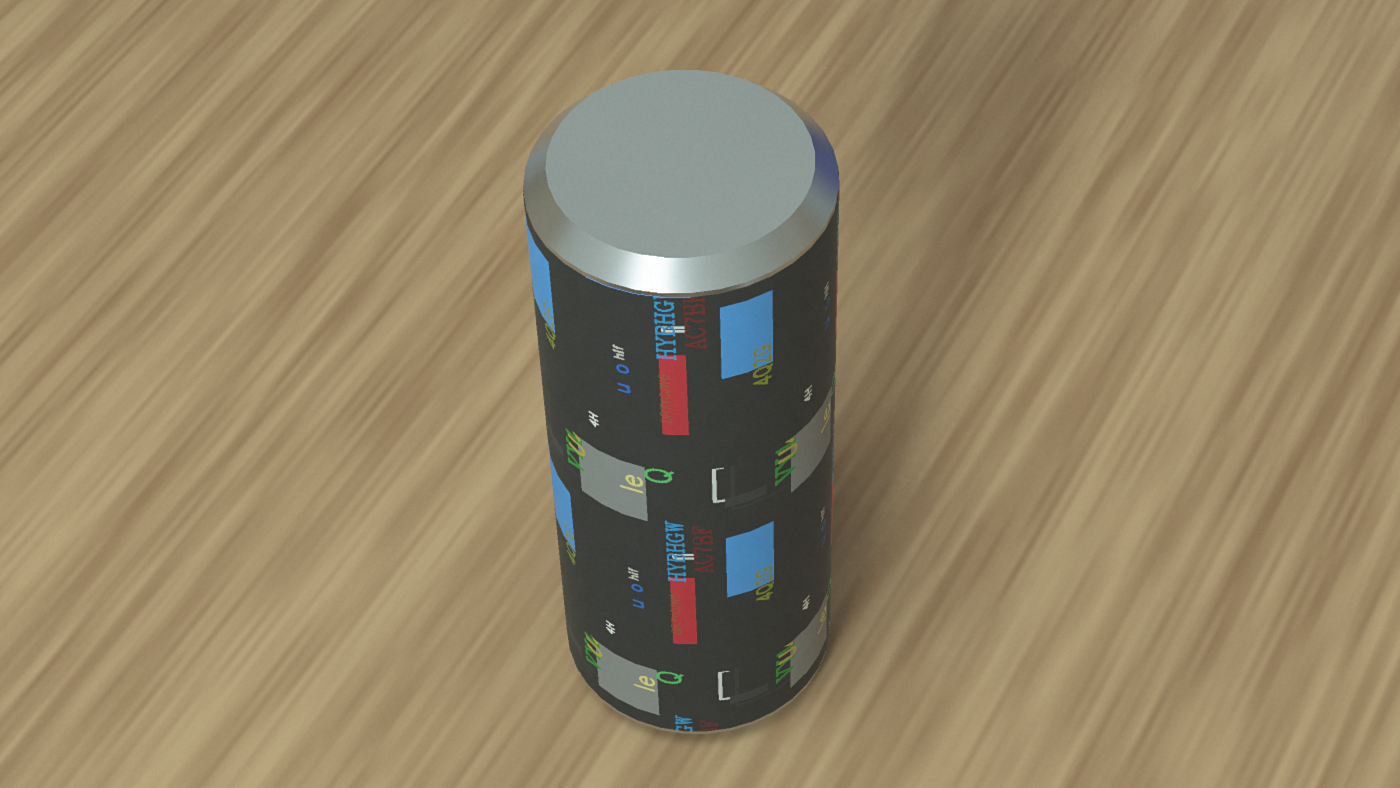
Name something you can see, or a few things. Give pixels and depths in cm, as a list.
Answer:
- can [689, 391]: 46.1 cm

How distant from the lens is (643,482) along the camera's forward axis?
0.481m

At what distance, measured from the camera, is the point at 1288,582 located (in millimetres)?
564

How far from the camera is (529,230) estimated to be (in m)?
0.459

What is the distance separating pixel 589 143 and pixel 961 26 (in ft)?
0.782

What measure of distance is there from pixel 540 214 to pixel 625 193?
0.014 metres

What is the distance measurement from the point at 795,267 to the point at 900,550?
0.445 ft

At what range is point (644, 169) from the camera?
456 mm

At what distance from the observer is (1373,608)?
559 millimetres

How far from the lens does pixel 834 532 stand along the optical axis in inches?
22.65

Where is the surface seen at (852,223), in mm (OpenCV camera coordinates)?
(35, -39, 635)

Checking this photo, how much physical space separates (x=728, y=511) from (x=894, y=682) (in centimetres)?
8.1

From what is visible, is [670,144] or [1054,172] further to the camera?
[1054,172]

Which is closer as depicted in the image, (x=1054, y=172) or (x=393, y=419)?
(x=393, y=419)

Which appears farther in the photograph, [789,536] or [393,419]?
[393,419]

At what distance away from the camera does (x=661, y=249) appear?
444 mm

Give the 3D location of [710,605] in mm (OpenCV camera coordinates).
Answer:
(2, 39, 507)

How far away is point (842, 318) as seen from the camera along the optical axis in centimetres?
61.5
